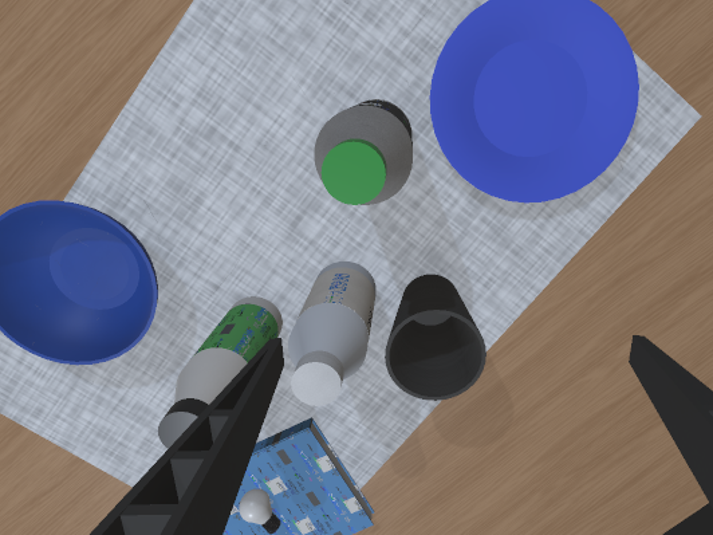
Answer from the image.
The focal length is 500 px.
For the fingers to line up with the bottle at [359, 158], the hand should shift 0.037 meters to the left.
The remaining forward travel before the fingers are even with the cup is 0.249 meters.
The horizontal and vertical correction to target the bottle at [220, 362] is 0.144 meters to the left and 0.127 meters down.
With the gripper as reference, the plate at [534, 94] sits to the right.
For the fingertips to be even with the bottle at [359, 158], the arm must advance 0.116 meters.
In camera coordinates, the bulb has a depth of 0.443 meters.
